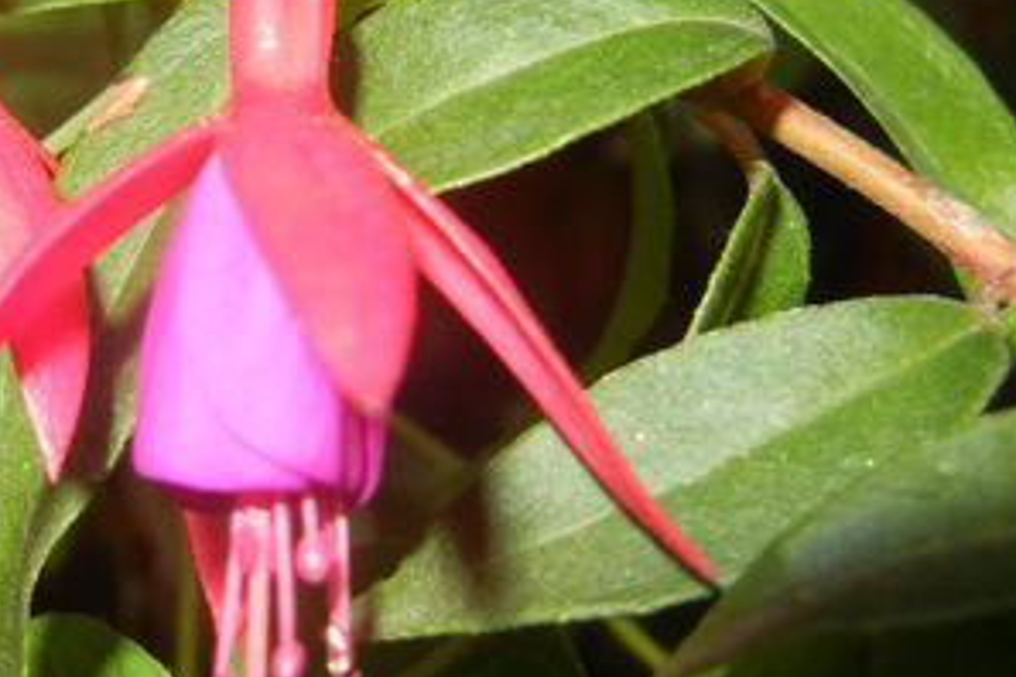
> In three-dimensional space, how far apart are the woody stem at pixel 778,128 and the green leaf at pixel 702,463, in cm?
roughly 2.9 centimetres
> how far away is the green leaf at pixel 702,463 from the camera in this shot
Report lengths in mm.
I'd say 161 millimetres.
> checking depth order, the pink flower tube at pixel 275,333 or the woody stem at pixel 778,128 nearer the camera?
Pretty sure it's the pink flower tube.
